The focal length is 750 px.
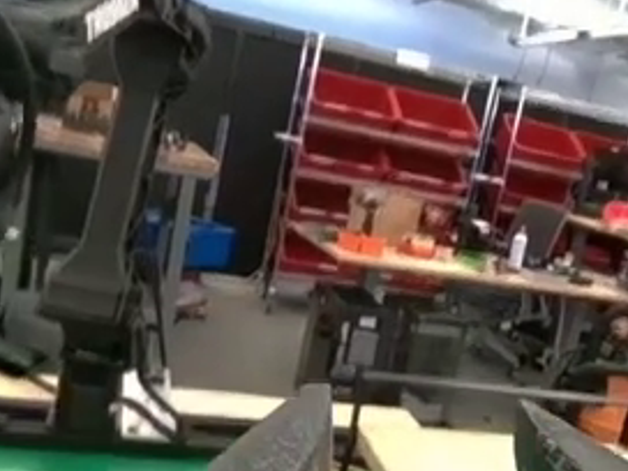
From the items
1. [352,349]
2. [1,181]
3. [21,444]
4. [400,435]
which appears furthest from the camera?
[352,349]

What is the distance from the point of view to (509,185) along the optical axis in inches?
172.07

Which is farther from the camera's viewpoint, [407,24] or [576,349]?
[407,24]

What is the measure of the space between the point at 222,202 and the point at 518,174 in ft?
5.681

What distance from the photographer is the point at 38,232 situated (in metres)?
2.692

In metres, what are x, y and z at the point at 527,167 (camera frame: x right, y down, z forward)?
(1.255, -0.395, 4.374)

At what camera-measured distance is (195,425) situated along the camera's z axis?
69.9 centimetres

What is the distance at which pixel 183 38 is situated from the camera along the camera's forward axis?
672 mm

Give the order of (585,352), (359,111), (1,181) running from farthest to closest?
(359,111), (585,352), (1,181)

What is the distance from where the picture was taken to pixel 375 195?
10.670ft

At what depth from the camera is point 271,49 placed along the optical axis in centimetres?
403.6

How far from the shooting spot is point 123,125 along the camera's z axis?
650 mm

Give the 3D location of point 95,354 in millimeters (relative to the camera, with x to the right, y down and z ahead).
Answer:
(-187, 103, 642)

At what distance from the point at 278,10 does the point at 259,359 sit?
101.95 inches

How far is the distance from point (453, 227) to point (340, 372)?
1111 millimetres

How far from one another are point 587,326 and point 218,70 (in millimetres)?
2288

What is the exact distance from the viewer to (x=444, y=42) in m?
5.084

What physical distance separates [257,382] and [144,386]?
95.84 inches

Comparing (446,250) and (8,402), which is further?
(446,250)

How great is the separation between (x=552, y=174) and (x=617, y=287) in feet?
3.536

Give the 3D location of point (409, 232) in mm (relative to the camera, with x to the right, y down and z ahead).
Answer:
(422, -11, 3277)

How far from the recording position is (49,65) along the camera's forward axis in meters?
0.435

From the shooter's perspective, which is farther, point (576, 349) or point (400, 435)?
point (576, 349)
